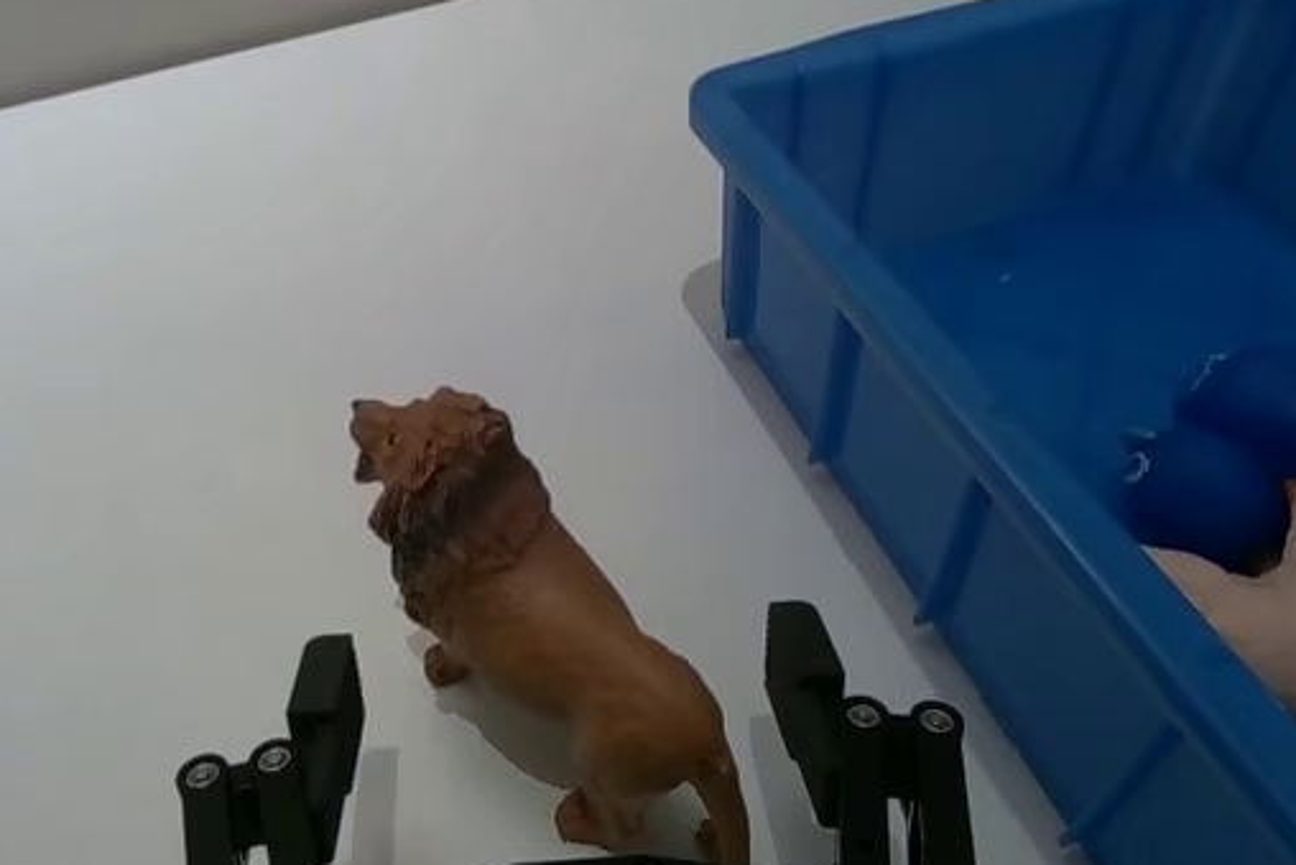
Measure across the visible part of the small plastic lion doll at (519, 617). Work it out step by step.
Real size ≈ 7.9 cm
Endpoints: (359, 402), (654, 799)
Apparent size = √((654 − 359)² + (799 − 402)²) = 495 px
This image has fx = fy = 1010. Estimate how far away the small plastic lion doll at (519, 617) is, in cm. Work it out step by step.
Distance = focal length × real size ÷ apparent size = 1010 × 7.9 ÷ 495 = 16.1 cm
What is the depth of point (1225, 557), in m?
0.200
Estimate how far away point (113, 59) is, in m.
0.413
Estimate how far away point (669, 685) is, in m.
0.153
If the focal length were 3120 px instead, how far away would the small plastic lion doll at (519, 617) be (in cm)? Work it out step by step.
Distance = focal length × real size ÷ apparent size = 3120 × 7.9 ÷ 495 = 49.8 cm
